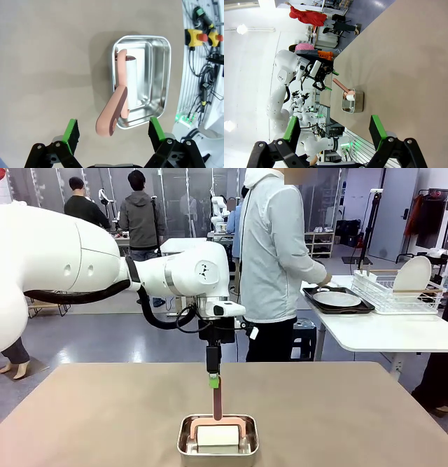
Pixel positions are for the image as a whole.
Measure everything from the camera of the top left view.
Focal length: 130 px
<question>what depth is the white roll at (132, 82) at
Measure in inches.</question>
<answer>About 9.3 in.</answer>
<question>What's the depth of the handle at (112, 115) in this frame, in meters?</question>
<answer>The depth is 0.138 m.</answer>
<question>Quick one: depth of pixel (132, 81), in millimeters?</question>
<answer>Roughly 237 mm.</answer>
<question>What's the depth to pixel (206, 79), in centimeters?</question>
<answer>Depth: 63.4 cm.</answer>
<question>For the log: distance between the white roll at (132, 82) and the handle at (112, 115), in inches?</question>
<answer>About 4.5 in, straight-line.</answer>
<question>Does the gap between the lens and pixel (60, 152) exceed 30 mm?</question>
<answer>yes</answer>
